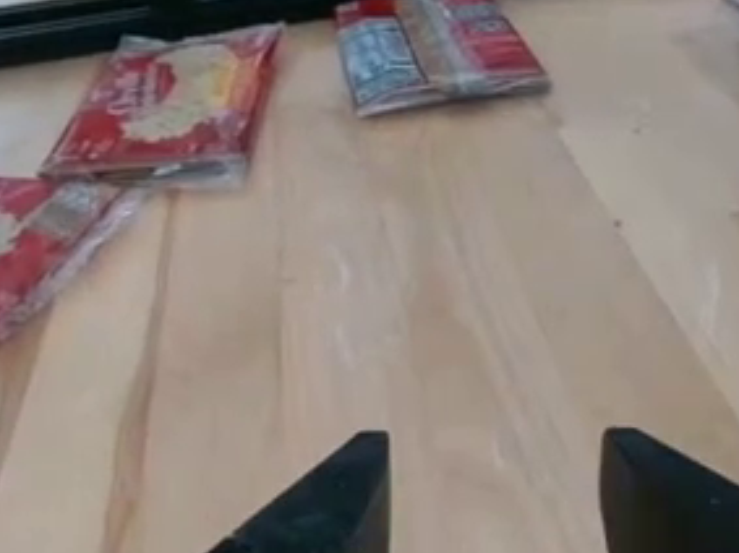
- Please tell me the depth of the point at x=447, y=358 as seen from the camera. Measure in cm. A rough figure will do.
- 29 centimetres
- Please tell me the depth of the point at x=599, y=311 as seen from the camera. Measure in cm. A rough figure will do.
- 30 centimetres
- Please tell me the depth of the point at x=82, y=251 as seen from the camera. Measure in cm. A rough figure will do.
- 36 centimetres
